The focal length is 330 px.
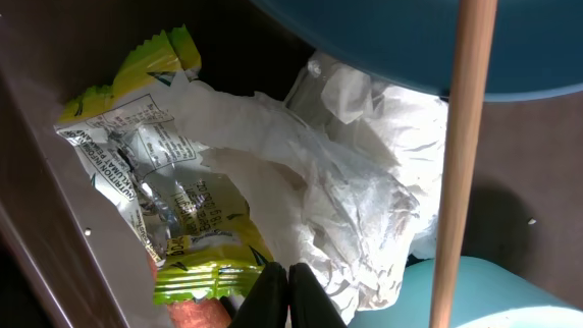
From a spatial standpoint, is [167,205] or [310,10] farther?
[167,205]

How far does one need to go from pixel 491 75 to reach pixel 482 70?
18 millimetres

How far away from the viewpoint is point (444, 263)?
8.3 centimetres

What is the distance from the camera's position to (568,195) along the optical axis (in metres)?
0.17

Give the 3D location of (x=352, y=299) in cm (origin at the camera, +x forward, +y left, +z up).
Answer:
(10.4, -1.9, -4.3)

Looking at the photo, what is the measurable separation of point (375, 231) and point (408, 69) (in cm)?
4.7

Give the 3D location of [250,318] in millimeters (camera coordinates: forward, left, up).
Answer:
(62, 8, -29)

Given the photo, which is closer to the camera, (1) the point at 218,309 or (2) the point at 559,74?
(2) the point at 559,74

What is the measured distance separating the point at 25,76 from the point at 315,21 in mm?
98

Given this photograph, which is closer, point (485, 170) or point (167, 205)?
point (167, 205)

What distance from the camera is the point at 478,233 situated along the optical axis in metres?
0.17

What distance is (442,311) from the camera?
3.34 inches

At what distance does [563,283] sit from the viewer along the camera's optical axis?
0.19m

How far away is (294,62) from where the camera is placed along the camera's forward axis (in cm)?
11.9

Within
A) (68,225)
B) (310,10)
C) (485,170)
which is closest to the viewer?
(310,10)

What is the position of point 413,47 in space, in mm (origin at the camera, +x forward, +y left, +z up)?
(90, -33, 31)

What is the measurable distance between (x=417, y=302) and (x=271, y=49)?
4.53 inches

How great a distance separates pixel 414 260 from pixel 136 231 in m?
0.12

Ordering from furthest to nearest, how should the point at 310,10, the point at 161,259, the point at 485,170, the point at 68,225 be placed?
1. the point at 485,170
2. the point at 68,225
3. the point at 161,259
4. the point at 310,10

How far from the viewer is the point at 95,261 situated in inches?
5.33

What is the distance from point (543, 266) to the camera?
182mm

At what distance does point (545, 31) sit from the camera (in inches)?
3.95

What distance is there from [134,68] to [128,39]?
1.7cm
